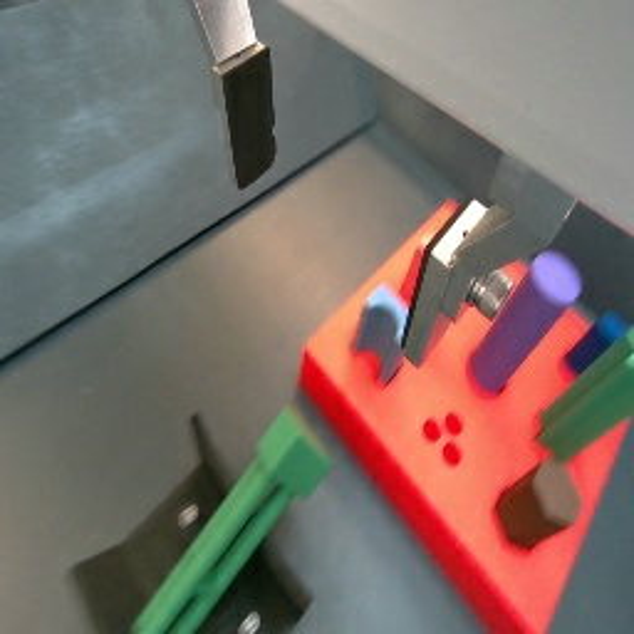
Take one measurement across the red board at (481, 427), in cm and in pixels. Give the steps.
True span ≈ 19.0 cm
Opposite edges: (391, 499), (562, 364)
Span in the image = √((562 − 391)² + (499 − 364)²) = 218 px
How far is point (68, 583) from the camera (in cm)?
27.9
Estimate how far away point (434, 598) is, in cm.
30.5
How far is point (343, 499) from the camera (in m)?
0.330
